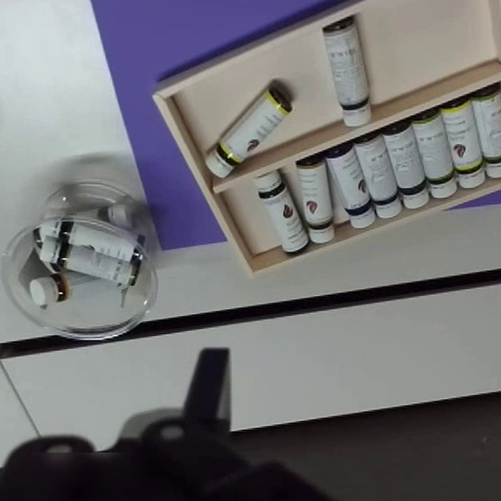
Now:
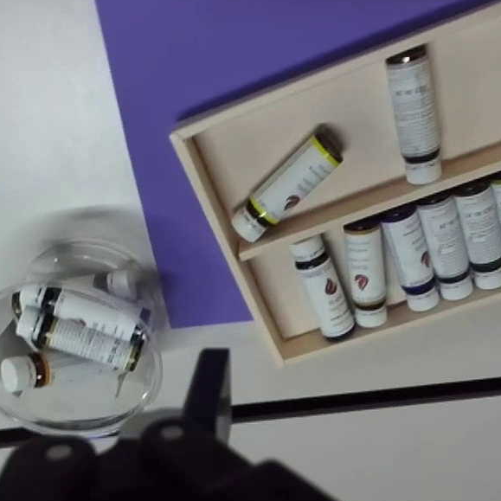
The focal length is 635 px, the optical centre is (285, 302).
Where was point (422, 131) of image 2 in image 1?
[353, 84]
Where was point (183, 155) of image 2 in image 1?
[164, 110]
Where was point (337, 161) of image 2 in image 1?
[287, 110]
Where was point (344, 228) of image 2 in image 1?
[296, 164]
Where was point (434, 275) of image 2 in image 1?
[370, 199]
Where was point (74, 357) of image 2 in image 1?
[87, 276]
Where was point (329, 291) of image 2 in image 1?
[286, 215]
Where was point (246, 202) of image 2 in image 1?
[216, 146]
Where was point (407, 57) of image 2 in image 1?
[338, 26]
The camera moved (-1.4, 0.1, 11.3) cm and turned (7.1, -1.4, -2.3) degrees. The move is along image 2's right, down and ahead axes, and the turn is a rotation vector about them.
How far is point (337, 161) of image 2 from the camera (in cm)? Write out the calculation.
Match in image 1: (287, 110)
Lens distortion: small
Corrected for the turn = (287, 110) rotated by (-7.1, 1.4, 2.3) degrees = (308, 194)
Shift in y = 194 - 161 = 33 px
Pixels from centre = 194 - 302 = -108 px
Depth = (focal length * move down - pixels from centre * move ahead) / shift = (635 * 0.1 - (-108) * 11.3) / 33 = (63.5 - (-1220.4)) / 33 = 1283.9 / 33 = 38.9 cm
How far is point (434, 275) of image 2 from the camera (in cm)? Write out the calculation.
Match in image 1: (370, 199)
Lens distortion: small
Corrected for the turn = (370, 199) rotated by (-7.1, 1.4, 2.3) degrees = (387, 282)
Shift in x = 387 - 434 = -47 px
Pixels from centre = 387 - 285 = 102 px
Depth = (focal length * move right - pixels from centre * move ahead) / shift = (635 * (-1.4) - 102 * 11.3) / (-47) = (-889 - 1152.6) / (-47) = -2041.6 / (-47) = 43.4 cm
